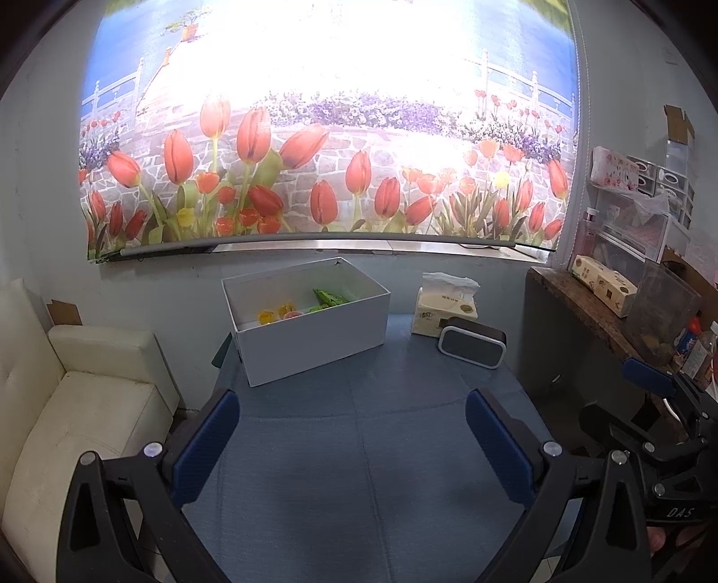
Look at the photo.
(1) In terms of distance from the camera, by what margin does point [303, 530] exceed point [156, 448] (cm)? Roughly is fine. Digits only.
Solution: 18
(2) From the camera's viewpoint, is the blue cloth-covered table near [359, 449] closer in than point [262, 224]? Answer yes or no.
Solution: Yes
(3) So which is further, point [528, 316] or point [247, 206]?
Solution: point [528, 316]
